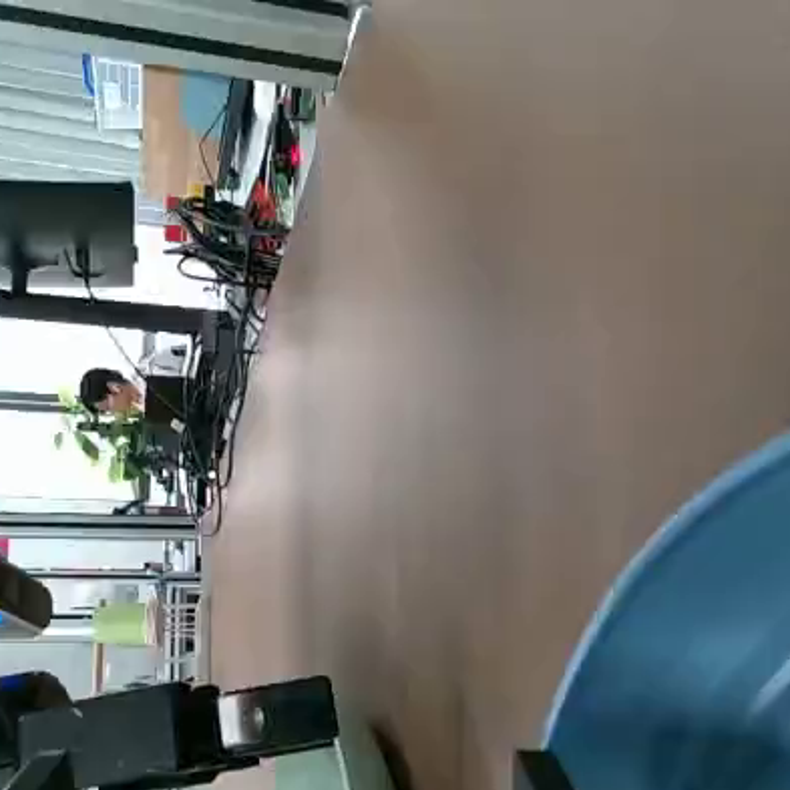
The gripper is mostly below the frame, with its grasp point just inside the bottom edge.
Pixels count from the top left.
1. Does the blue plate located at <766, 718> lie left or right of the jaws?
right
